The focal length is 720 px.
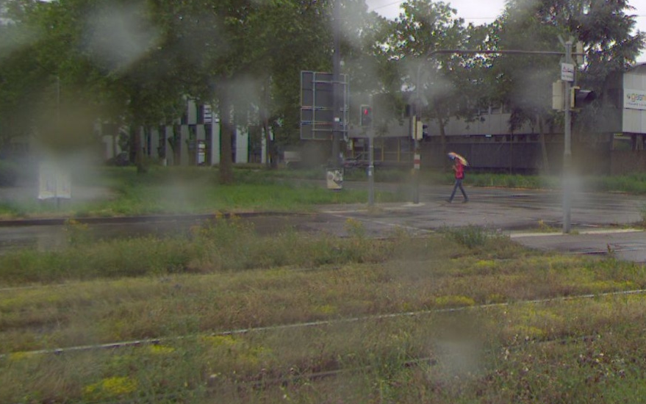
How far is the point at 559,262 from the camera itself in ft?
29.7

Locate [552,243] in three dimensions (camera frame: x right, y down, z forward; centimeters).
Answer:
(352, 64, 1084)

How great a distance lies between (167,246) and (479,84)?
48630mm

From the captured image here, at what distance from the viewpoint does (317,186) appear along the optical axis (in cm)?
2917

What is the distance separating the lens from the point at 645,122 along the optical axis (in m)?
56.2

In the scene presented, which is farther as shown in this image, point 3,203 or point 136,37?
point 136,37

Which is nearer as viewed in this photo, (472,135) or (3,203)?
(3,203)

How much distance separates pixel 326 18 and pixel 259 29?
4.52 meters

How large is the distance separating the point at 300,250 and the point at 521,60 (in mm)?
41374

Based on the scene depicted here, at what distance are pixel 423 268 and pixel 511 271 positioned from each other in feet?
4.28

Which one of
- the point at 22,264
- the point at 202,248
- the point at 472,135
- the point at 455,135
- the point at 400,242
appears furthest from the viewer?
the point at 455,135

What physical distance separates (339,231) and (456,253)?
2361 millimetres

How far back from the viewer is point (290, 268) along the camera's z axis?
907cm

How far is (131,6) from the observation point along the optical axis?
110 feet

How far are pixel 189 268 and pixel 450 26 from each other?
50523 millimetres

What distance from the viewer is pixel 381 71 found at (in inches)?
2202

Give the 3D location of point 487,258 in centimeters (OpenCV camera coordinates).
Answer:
(221, 74, 964)

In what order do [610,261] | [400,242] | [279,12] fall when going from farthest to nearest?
[279,12] → [400,242] → [610,261]

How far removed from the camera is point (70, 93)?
41941 millimetres

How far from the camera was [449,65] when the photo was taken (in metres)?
53.8

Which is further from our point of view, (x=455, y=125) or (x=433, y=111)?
(x=455, y=125)

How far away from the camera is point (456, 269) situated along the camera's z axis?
844 centimetres

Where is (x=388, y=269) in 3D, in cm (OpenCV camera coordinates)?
(81, 80, 897)
